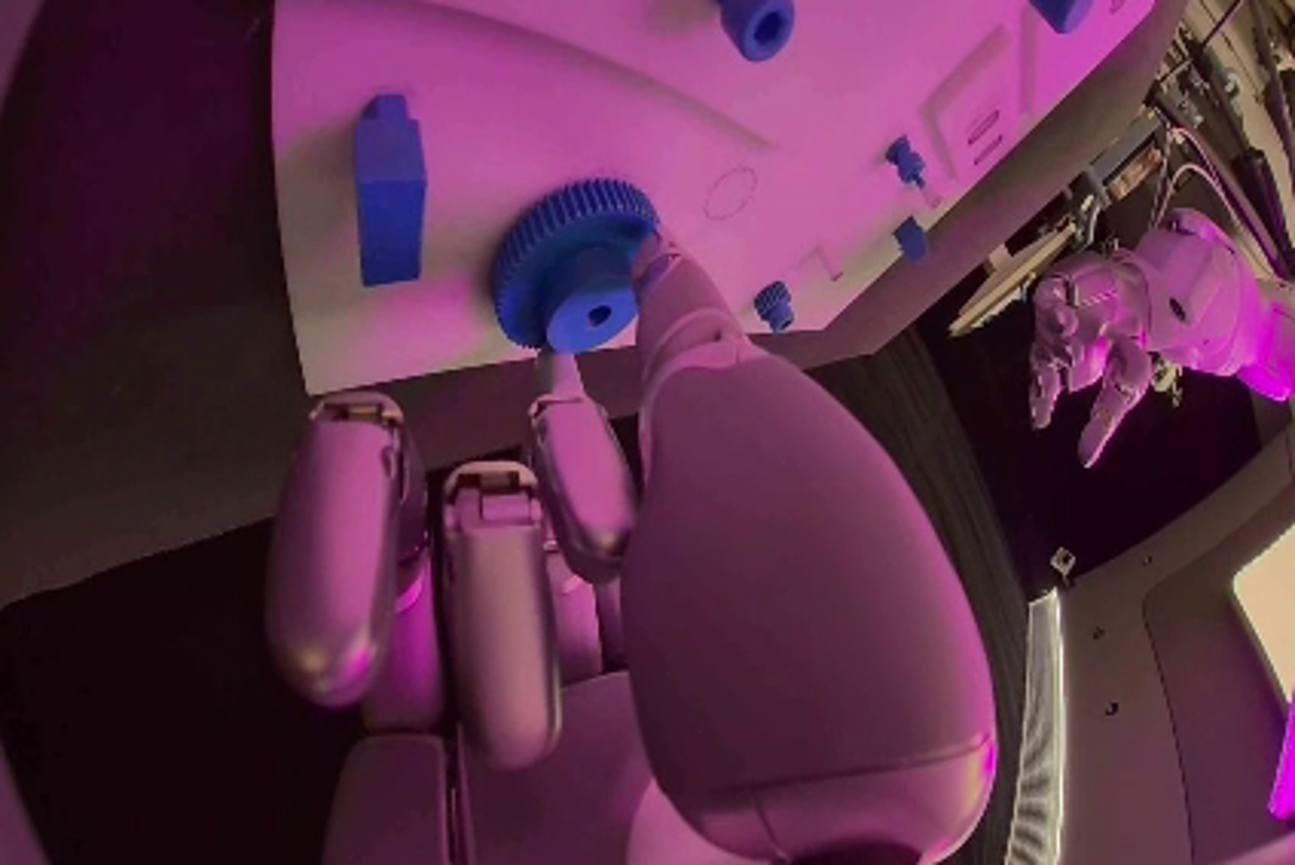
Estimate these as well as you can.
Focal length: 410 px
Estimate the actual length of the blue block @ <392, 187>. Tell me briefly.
close to 1.3 inches
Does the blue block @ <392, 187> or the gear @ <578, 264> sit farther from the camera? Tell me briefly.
It would be the gear.
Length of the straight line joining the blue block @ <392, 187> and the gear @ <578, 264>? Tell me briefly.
roughly 2.5 inches
